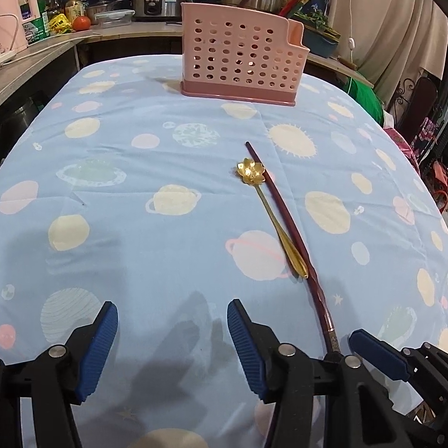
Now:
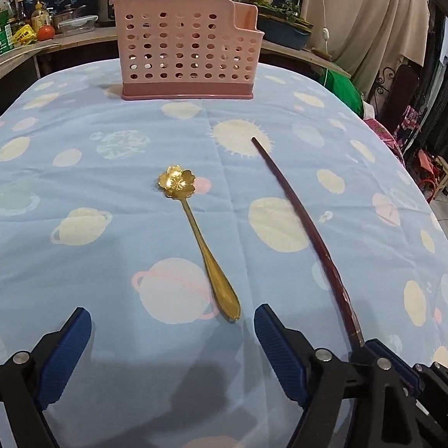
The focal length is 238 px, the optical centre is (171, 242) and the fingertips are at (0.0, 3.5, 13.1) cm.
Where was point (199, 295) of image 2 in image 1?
[276, 259]
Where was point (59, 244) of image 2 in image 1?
[155, 213]
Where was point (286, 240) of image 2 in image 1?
[333, 225]
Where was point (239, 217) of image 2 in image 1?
[298, 204]
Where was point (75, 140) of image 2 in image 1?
[149, 127]
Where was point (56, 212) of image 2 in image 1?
[146, 187]
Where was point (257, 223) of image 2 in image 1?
[311, 209]
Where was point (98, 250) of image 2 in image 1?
[192, 220]
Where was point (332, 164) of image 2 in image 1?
[363, 169]
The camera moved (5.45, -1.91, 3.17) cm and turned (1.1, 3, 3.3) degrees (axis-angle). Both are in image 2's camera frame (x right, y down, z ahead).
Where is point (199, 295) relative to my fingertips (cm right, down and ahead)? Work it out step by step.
In image 1: (276, 259)
Lens distortion: too large to triangulate
Estimated depth ≈ 13.7 cm
Right of the camera = (x - centre x) · depth / focal length = (199 - 171) · 13.7 / 238 = 1.6 cm
Down from the camera = (y - centre y) · depth / focal length = (295 - 242) · 13.7 / 238 = 3.1 cm
Offset = (right, down, depth) - fingertips = (1.6, 3.1, 13.7) - (0.0, 3.5, 13.1) = (1.6, -0.4, 0.6) cm
Between the fingers? maybe
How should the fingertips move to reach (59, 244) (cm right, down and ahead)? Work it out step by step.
In image 1: (155, 213)
Lens distortion: too large to triangulate
Estimated depth ≈ 15.3 cm
Right of the camera ≈ -7.8 cm
Down from the camera ≈ 0.2 cm
Offset = (right, down, depth) - fingertips = (-7.8, 0.2, 15.3) - (0.0, 3.5, 13.1) = (-7.8, -3.3, 2.2) cm
Between the fingers? no
